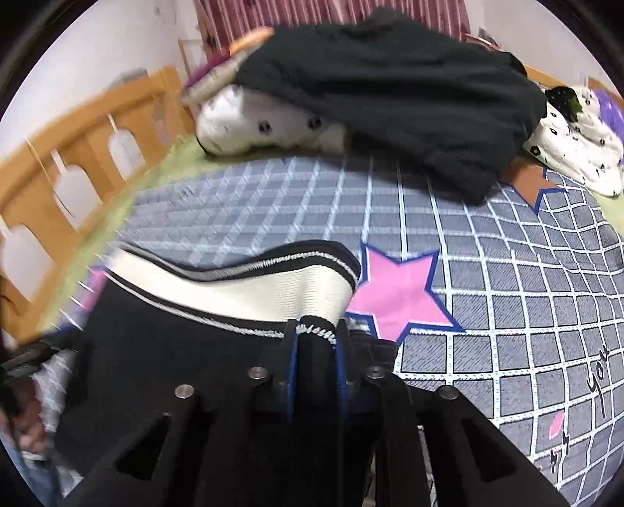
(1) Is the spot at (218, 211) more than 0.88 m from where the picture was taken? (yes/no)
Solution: no
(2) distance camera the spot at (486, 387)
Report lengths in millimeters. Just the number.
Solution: 132
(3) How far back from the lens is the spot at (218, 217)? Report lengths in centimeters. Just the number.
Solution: 34.1
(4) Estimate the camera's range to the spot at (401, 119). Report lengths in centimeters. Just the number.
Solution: 25.3
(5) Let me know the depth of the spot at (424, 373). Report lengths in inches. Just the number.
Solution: 6.1
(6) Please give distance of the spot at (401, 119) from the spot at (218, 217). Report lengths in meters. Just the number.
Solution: 0.296
